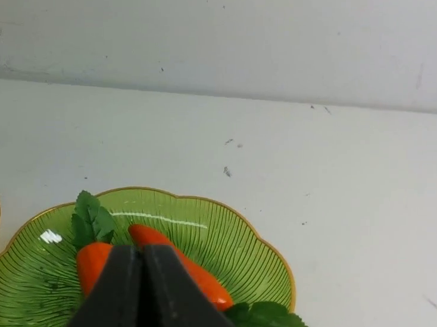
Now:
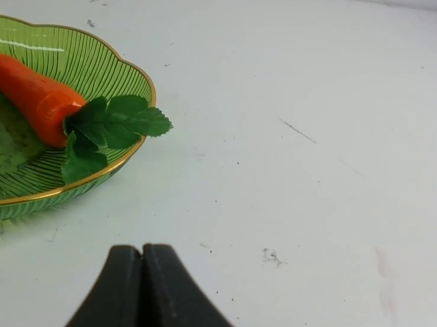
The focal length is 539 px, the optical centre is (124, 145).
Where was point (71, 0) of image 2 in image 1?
[208, 143]
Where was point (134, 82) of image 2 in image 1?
[273, 265]
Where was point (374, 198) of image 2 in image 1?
out of view
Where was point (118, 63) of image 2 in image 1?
[257, 242]
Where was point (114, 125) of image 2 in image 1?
[256, 326]
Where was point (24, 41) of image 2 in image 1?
[170, 213]
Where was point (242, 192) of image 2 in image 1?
out of view
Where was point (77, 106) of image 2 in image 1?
[222, 302]
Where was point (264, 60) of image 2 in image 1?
[406, 212]
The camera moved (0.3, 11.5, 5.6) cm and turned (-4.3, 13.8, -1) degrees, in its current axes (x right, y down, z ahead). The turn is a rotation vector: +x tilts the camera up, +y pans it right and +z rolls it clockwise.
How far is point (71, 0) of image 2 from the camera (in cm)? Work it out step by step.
In image 1: (208, 143)
Lens distortion: small
Corrected for the turn = (208, 143) rotated by (4.3, -13.8, 1) degrees = (78, 103)
Parallax in y = 103 - 0 = 103 px
Pixels from centre = 103 - 145 = -42 px
Depth = (focal length × move down - pixels from centre × move ahead) / parallax = (539 × 11.5 - (-42) × 5.6) / 103 = (6198.5 - (-235.2)) / 103 = 6433.7 / 103 = 62.5 cm
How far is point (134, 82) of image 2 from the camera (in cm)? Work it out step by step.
In image 1: (273, 265)
Lens distortion: small
Corrected for the turn = (273, 265) rotated by (4.3, -13.8, 1) degrees = (137, 221)
Parallax in y = 221 - 82 = 139 px
Pixels from centre = 221 - 145 = 76 px
Depth = (focal length × move down - pixels from centre × move ahead) / parallax = (539 × 11.5 - 76 × 5.6) / 139 = (6198.5 - 425.6) / 139 = 5772.9 / 139 = 41.5 cm
